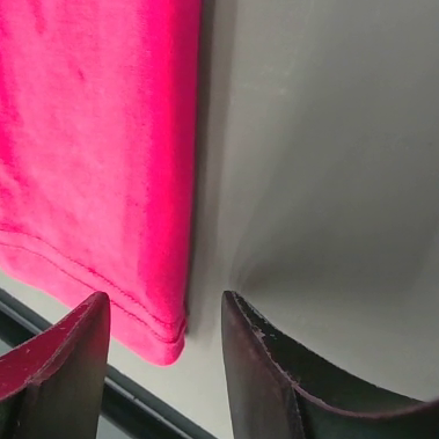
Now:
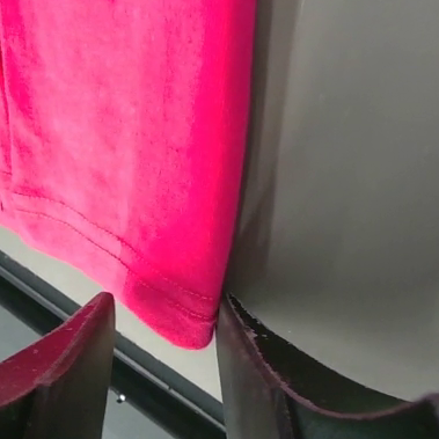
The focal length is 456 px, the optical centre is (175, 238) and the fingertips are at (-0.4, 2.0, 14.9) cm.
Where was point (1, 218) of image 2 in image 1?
out of view
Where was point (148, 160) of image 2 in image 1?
[114, 208]
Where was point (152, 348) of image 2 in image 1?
[119, 363]
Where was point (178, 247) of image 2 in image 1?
[141, 283]
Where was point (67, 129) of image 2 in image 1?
[44, 176]
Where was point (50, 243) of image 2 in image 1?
[27, 273]
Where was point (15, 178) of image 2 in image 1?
out of view
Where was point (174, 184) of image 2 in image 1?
[135, 231]
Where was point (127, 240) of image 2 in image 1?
[99, 271]
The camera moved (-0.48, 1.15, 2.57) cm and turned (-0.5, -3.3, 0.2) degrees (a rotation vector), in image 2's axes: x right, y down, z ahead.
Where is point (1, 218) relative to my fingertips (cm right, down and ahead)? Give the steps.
In image 1: out of view, so can't triangulate
Depth ≈ 20.1 cm
Right of the camera = (x − centre x) × depth ÷ focal length = (1 − 175) × 20.1 ÷ 456 = -7.7 cm
Down from the camera = (y − centre y) × depth ÷ focal length = (218 − 238) × 20.1 ÷ 456 = -0.9 cm
Offset = (right, down, depth) − fingertips = (-7.7, -0.9, 20.1) − (-0.4, 2.0, 14.9) = (-7.3, -2.9, 5.2) cm
Between the fingers? no
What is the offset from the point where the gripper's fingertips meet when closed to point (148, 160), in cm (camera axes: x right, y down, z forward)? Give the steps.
In image 1: (114, 208)
Lens distortion: small
Corrected for the turn = (114, 208) rotated by (0.5, 3.3, -0.2) degrees = (140, 204)
Disparity in y = 204 − 160 = 44 px
Pixels from centre = 204 − 238 = -34 px
Depth = (focal length × move down − pixels from centre × move ahead) ÷ disparity = (456 × 1.15 − (-34) × 2.57) ÷ 44 = (524.4 − (-87.38)) ÷ 44 = 611.78 ÷ 44 = 13.9 cm
Right of the camera = (x − centre x) × depth ÷ focal length = (148 − 175) × 13.9 ÷ 456 = -0.8 cm
Down from the camera = (y − centre y) × depth ÷ focal length = (160 − 238) × 13.9 ÷ 456 = -2.4 cm
Offset = (right, down, depth) − fingertips = (-0.8, -2.4, 13.9) − (-0.4, 2.0, 14.9) = (-0.4, -4.4, -1.0) cm
Between the fingers? no
